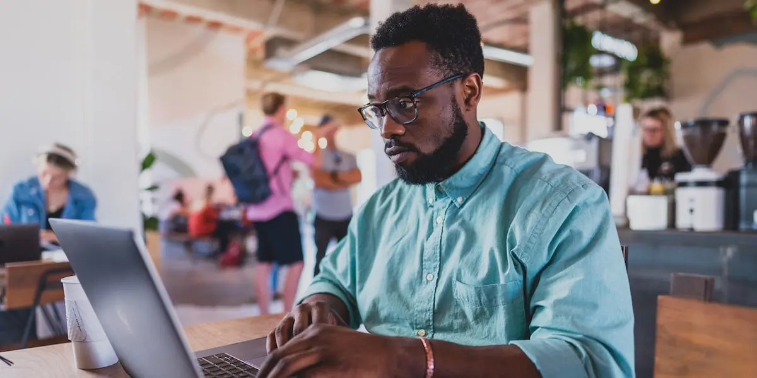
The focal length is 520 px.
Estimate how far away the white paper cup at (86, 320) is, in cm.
91.4
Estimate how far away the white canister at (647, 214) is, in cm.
230.1
